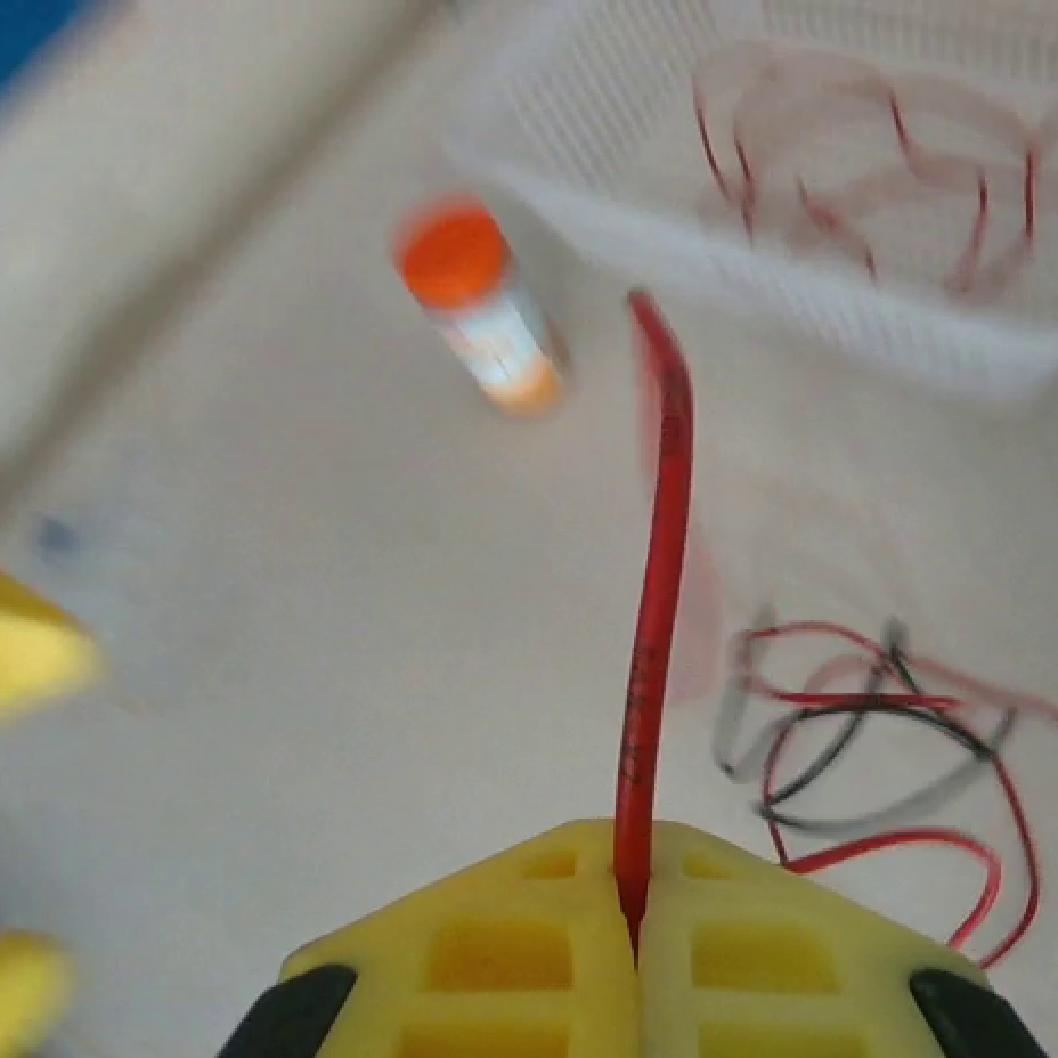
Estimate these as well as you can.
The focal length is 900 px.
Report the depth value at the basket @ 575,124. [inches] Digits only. 19.9
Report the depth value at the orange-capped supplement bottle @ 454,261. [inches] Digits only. 16.0
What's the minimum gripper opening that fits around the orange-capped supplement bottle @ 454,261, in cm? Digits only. 4.6
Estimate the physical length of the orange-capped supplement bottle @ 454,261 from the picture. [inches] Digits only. 4.6
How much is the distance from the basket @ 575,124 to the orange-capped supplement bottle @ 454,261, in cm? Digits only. 15.5
